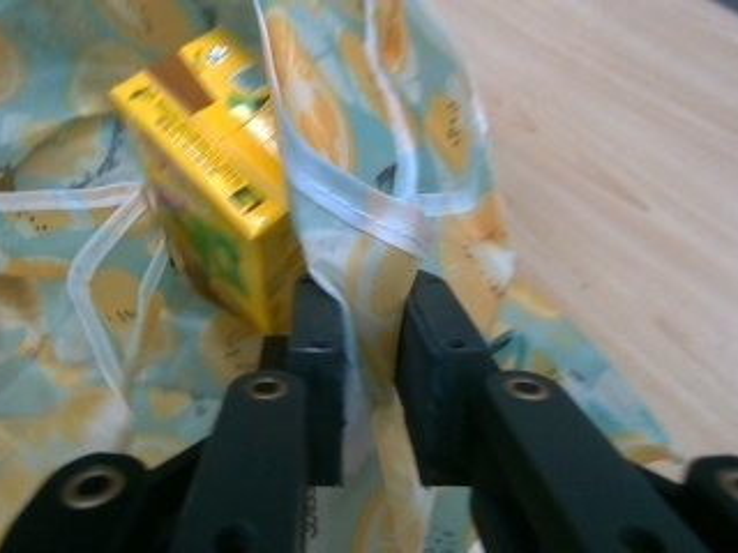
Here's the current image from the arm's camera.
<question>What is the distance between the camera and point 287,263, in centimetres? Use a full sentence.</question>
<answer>Point 287,263 is at a depth of 13.0 centimetres.</answer>
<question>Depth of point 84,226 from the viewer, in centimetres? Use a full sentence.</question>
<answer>From the lens, point 84,226 is about 18.8 centimetres away.</answer>
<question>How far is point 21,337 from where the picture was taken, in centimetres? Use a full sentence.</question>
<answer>The z-distance from the camera to point 21,337 is 18.6 centimetres.</answer>
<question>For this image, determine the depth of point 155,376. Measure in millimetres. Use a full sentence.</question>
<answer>Point 155,376 sits 183 millimetres from the camera.</answer>
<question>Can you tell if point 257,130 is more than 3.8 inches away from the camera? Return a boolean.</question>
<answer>true</answer>
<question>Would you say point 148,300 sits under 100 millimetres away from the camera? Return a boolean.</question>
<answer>false</answer>
